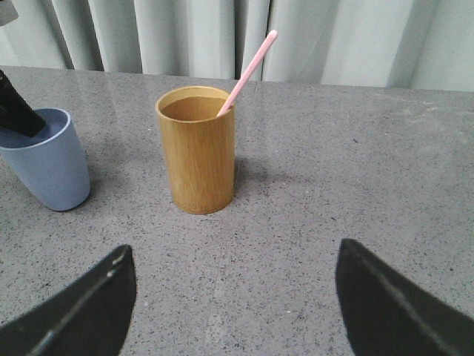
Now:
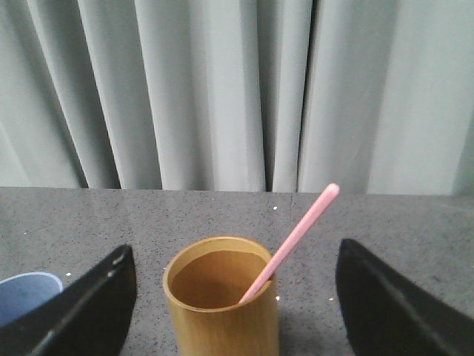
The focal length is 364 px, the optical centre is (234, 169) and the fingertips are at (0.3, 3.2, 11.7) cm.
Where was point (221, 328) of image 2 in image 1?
[196, 135]
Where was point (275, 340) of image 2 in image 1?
[231, 155]
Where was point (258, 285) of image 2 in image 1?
[222, 111]
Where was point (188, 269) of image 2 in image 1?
[172, 106]
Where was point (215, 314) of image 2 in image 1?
[192, 124]
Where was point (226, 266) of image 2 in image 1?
[199, 109]
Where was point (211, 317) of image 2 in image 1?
[189, 126]
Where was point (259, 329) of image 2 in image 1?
[221, 141]
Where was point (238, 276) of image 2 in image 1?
[208, 116]
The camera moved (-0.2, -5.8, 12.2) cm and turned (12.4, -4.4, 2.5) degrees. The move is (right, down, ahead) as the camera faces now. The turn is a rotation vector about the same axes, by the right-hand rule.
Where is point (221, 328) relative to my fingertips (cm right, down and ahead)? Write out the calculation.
In image 1: (196, 135)
Lens distortion: small
With the camera's turn undone = (196, 135) rotated by (-12.4, 4.4, -2.5) degrees = (224, 215)
Disparity in y = 215 - 328 = -113 px
Pixels from centre = 215 - 169 = 46 px
Depth = (focal length × move down - pixels from centre × move ahead) / disparity = (364 × (-5.8) - 46 × 12.2) / (-113) = (-2111.2 - 561.2) / (-113) = -2672.4 / (-113) = 23.6 cm
Right of the camera = (x - centre x) × depth / focal length = (221 - 234) × 23.6 / 364 = -0.8 cm
Down from the camera = (y - centre y) × depth / focal length = (328 - 169) × 23.6 / 364 = 10.3 cm
Offset = (right, down, depth) - fingertips = (-0.8, 10.3, 23.6) - (0.3, 3.2, 11.7) = (-1.1, 7.1, 11.9) cm
Between the fingers? no
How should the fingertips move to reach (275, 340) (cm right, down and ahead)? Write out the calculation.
In image 1: (231, 155)
Lens distortion: small
With the camera's turn undone = (231, 155) rotated by (-12.4, 4.4, -2.5) degrees = (260, 234)
Disparity in y = 234 - 340 = -106 px
Pixels from centre = 234 - 169 = 65 px
Depth = (focal length × move down - pixels from centre × move ahead) / disparity = (364 × (-5.8) - 65 × 12.2) / (-106) = (-2111.2 - 793) / (-106) = -2904.2 / (-106) = 27.4 cm
Right of the camera ≈ 3.1 cm
Down from the camera ≈ 12.7 cm
Offset = (right, down, depth) - fingertips = (3.1, 12.7, 27.4) - (0.3, 3.2, 11.7) = (2.8, 9.5, 15.7) cm
Between the fingers? no
